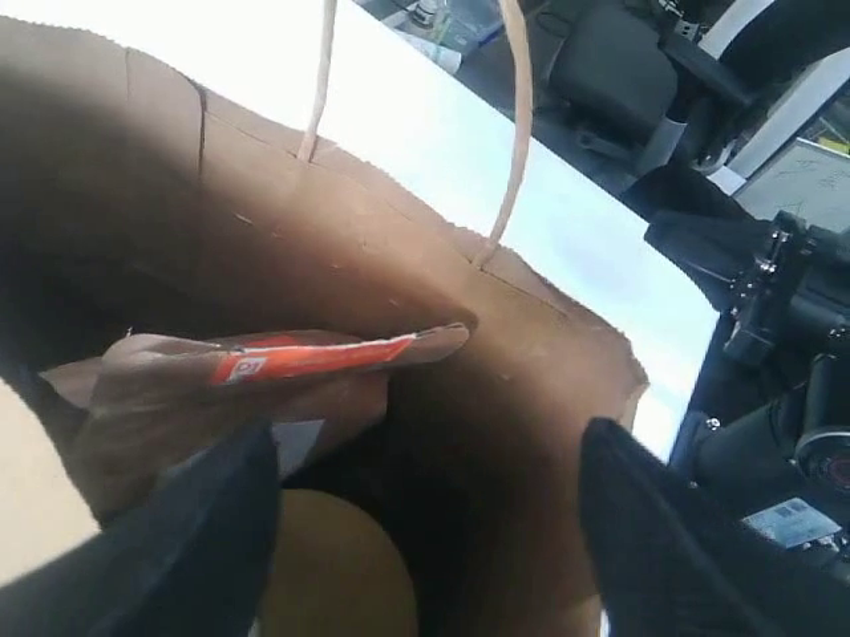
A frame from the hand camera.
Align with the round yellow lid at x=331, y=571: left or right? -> left
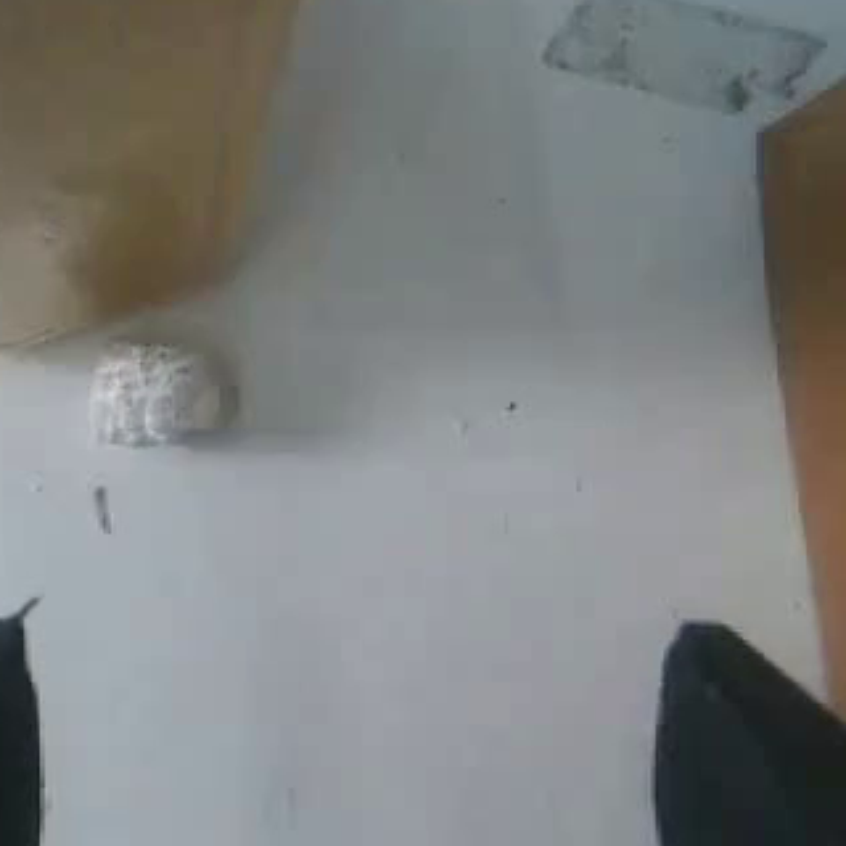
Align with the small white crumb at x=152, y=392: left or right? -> left
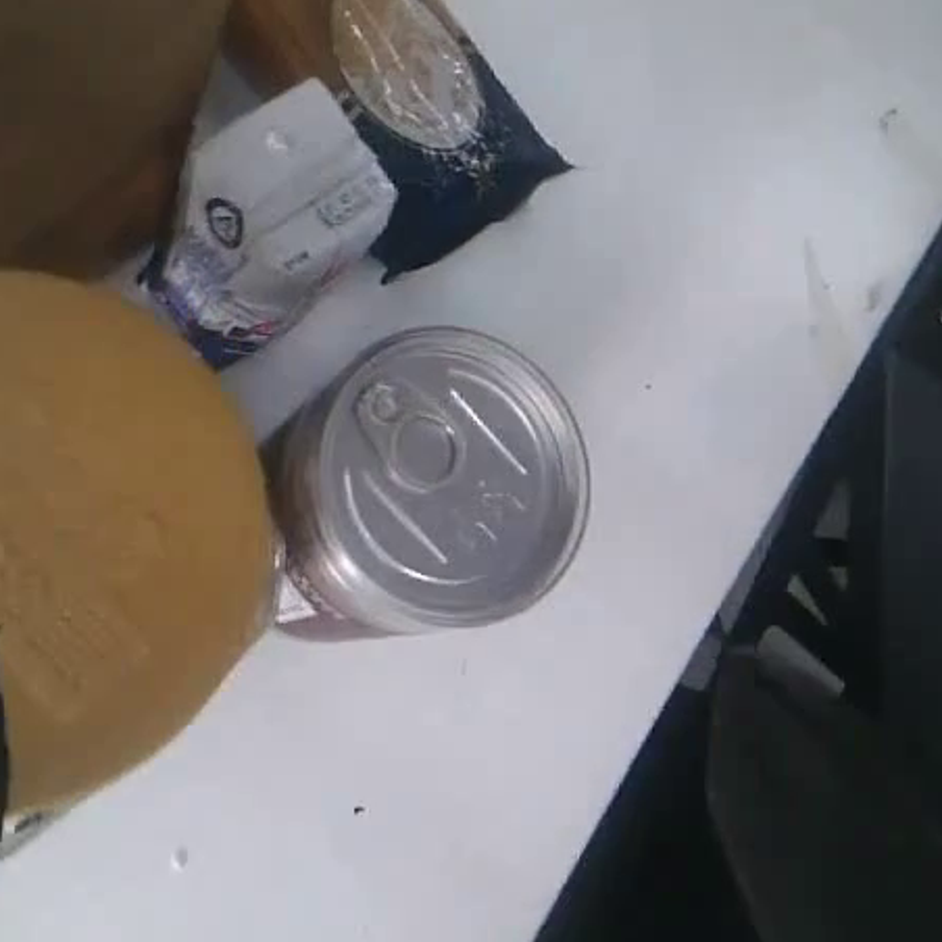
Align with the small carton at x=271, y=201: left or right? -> left
